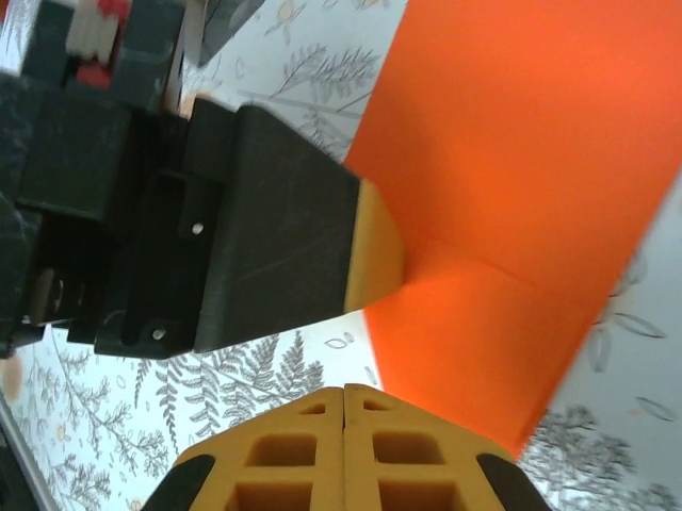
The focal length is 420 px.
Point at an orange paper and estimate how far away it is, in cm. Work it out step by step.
Location: (519, 138)
Opposite edges: (358, 132), (637, 242)
Size in the image = √((637 - 358)² + (242 - 132)²) = 300 px
Physical size ≈ 9.6 cm
Depth = focal length × physical size / size in the image = 420 × 9.6 / 300 = 13.4 cm
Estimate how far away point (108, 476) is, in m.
0.24
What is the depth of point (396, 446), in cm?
7.3
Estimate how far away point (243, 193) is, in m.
0.10
